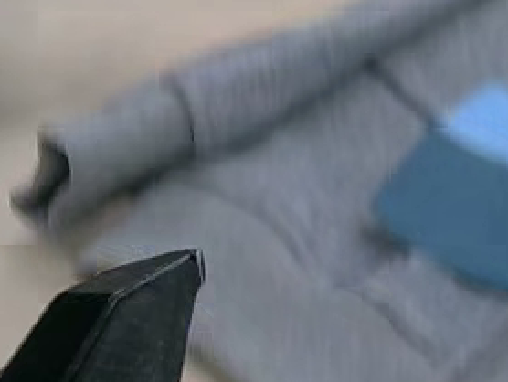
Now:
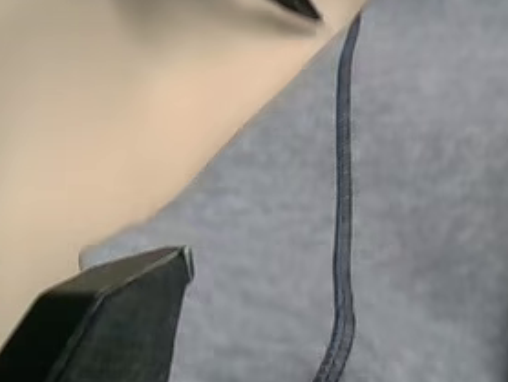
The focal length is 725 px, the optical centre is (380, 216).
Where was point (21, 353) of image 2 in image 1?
on the gripper
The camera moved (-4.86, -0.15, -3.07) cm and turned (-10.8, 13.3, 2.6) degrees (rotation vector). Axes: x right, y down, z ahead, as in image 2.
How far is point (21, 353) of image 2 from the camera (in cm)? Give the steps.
Same point in image 1: it moves with the camera, so can't triangulate
Estimated depth ~ 6.7 cm
